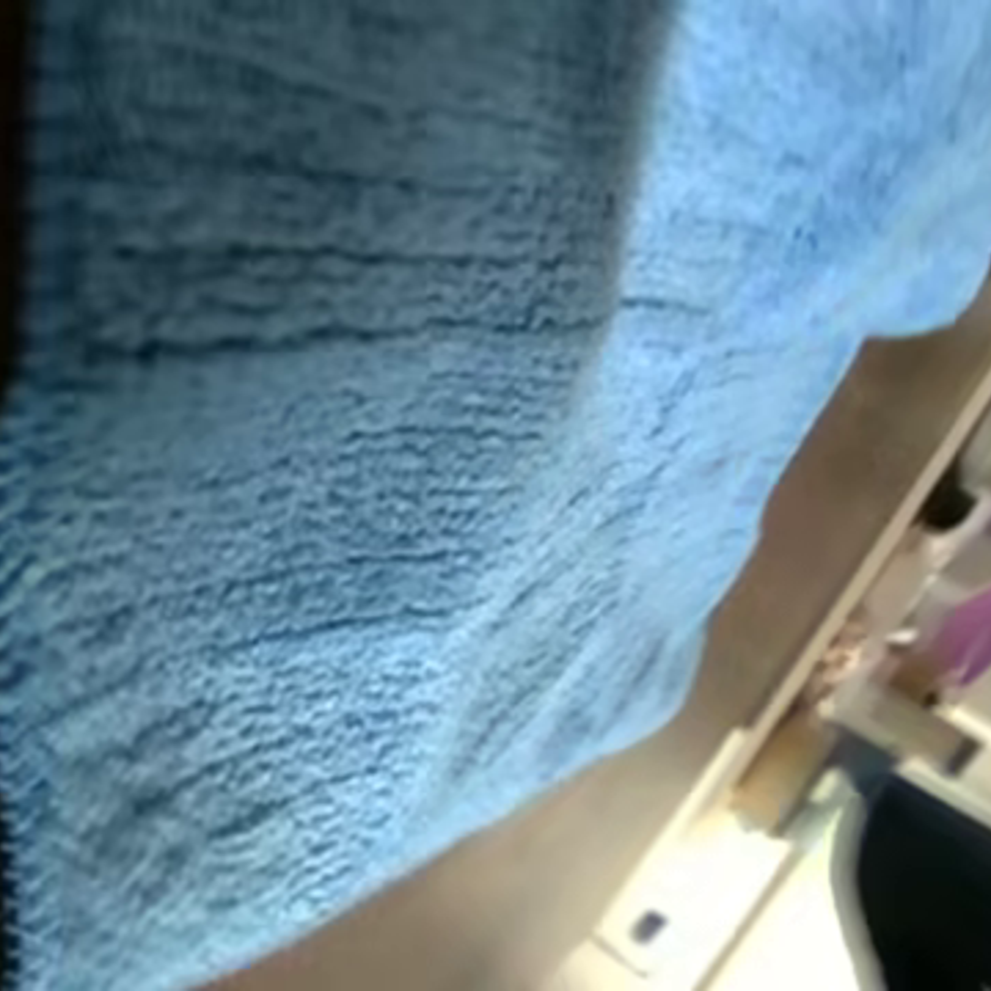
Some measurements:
pre-approach end effector alignment for the blue cloth located at x=477, y=251: 0.6 cm to the right and 5.3 cm up
the blue cloth located at x=477, y=251 range from camera: 10.1 cm
